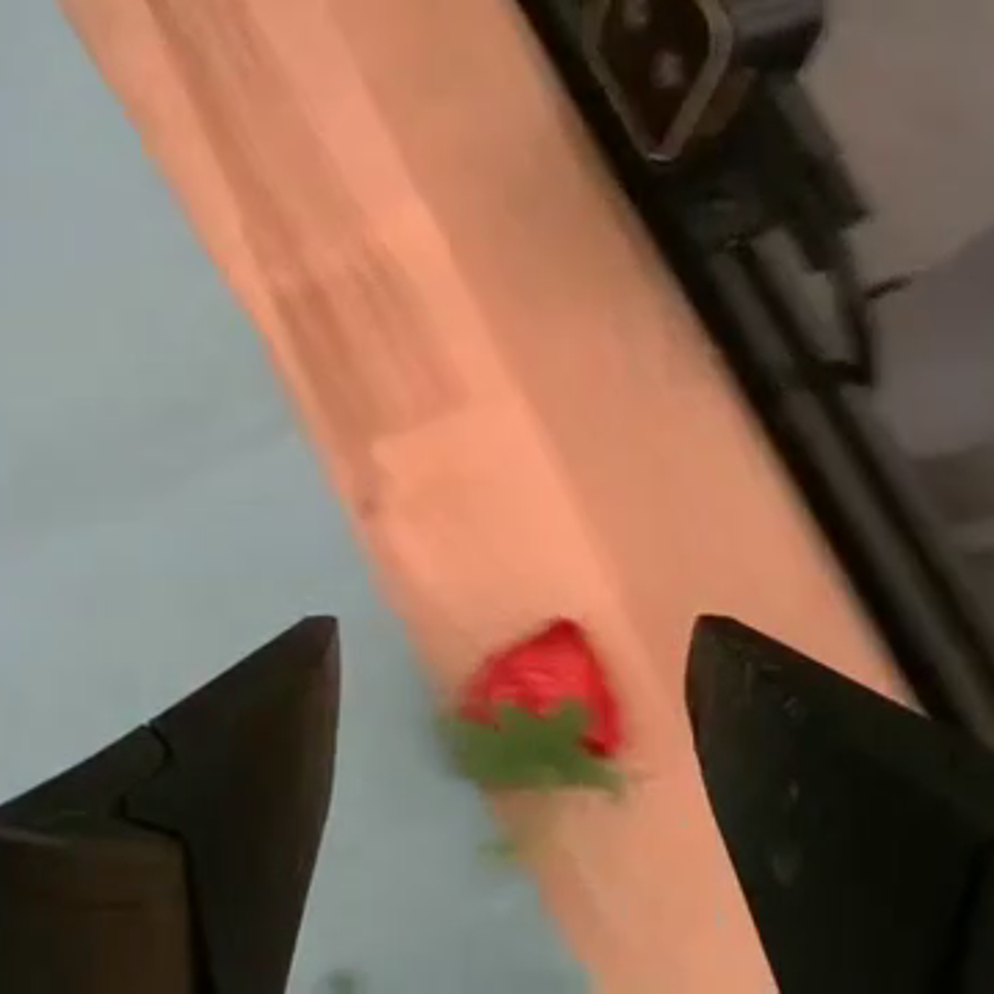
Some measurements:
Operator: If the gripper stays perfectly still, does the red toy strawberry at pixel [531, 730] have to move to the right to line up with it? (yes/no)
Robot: no
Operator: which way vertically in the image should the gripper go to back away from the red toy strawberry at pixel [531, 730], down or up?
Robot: up
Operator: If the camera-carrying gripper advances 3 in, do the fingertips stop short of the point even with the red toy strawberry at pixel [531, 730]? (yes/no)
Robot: no
